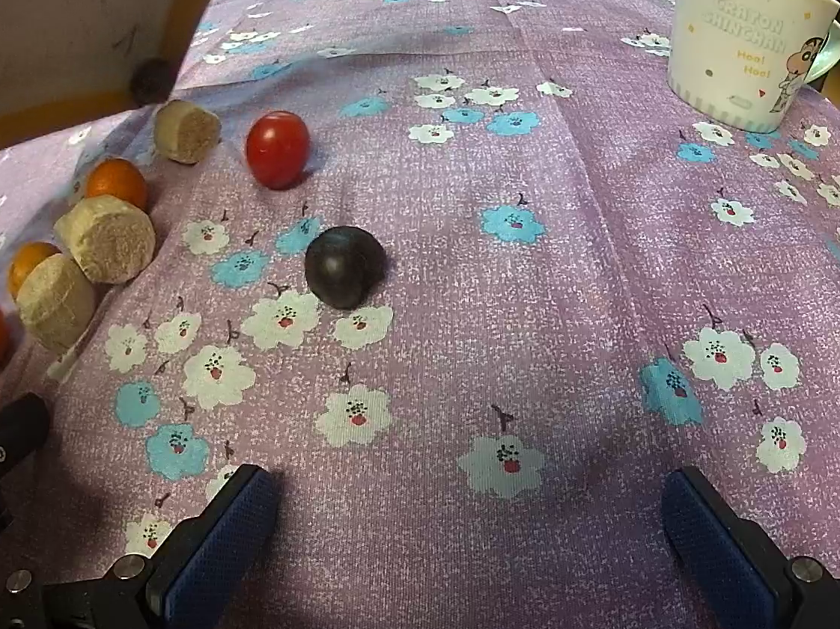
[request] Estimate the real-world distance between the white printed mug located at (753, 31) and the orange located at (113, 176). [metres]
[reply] ~0.315 m.
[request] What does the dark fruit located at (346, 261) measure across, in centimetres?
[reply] ~2.5 cm.
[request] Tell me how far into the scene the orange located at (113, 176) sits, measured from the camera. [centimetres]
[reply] ~14.9 cm.
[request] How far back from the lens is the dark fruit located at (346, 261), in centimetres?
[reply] ~13.4 cm.
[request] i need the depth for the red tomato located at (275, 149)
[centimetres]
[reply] ~16.0 cm.
